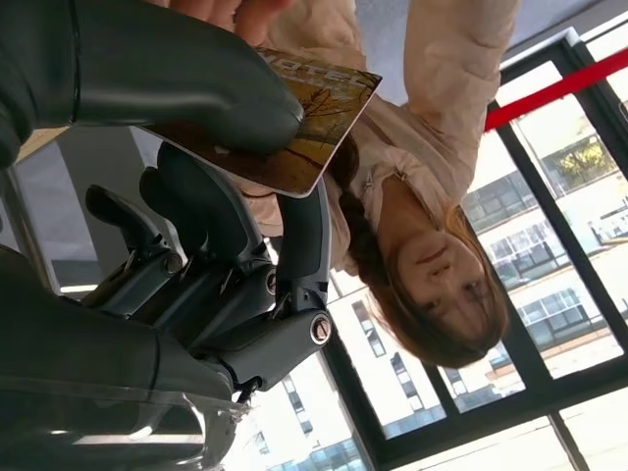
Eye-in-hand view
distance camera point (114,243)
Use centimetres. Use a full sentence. Along the camera's viewing axis, point (114,243) is 105.6 cm out.
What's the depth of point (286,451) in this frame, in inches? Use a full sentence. Seen from the camera, point (286,451) lies at a depth of 127.2 in.
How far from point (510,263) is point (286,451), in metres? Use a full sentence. Measured point to point, point (286,451) and point (510,263) are 2.218 m apart.
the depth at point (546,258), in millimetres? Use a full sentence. In camera coordinates, point (546,258) has a depth of 3132 mm.
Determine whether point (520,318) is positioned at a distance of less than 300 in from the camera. yes
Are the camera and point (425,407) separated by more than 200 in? no
